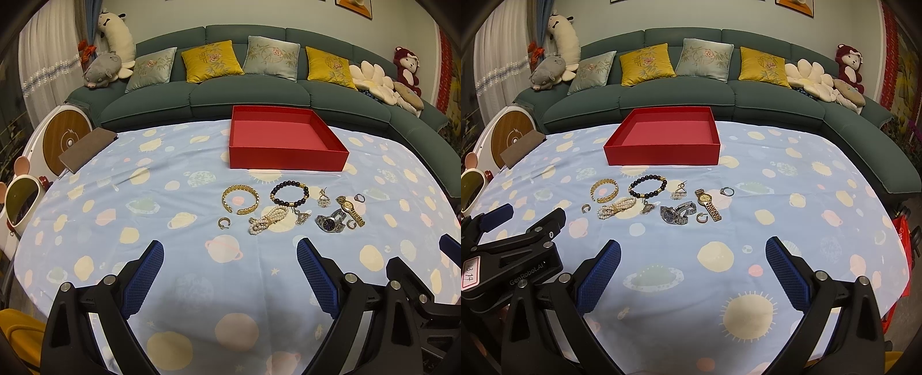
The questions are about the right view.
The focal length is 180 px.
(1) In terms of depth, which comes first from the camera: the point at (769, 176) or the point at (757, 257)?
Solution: the point at (757, 257)
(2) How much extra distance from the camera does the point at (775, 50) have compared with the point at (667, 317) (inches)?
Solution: 39.0 inches
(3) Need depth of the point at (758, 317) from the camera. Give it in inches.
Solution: 6.0 inches
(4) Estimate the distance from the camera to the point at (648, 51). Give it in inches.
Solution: 43.3 inches
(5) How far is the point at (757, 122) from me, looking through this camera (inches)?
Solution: 39.8 inches
